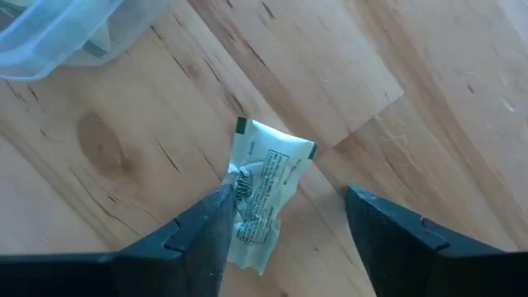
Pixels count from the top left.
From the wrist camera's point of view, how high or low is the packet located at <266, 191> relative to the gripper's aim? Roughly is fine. up by 9 mm
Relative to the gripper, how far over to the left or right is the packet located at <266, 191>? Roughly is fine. left by 11 mm
